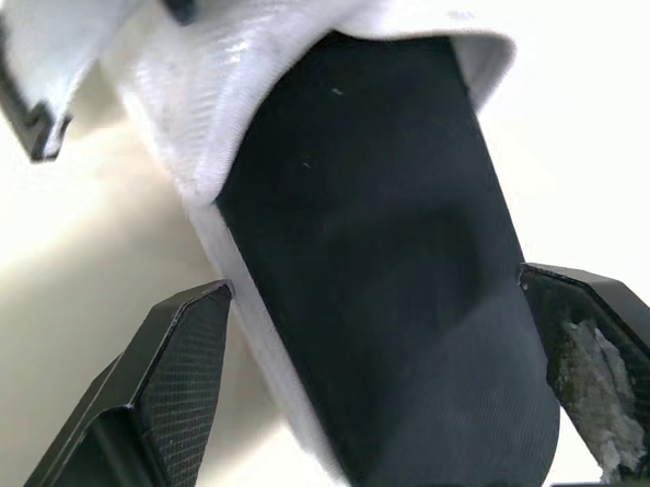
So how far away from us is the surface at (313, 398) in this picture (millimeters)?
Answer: 94 mm from the camera.
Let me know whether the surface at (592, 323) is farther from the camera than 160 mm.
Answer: no
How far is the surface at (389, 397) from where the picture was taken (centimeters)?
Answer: About 9.8 cm from the camera.
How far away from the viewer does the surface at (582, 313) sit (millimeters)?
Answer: 76 mm or so.
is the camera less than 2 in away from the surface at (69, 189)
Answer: no
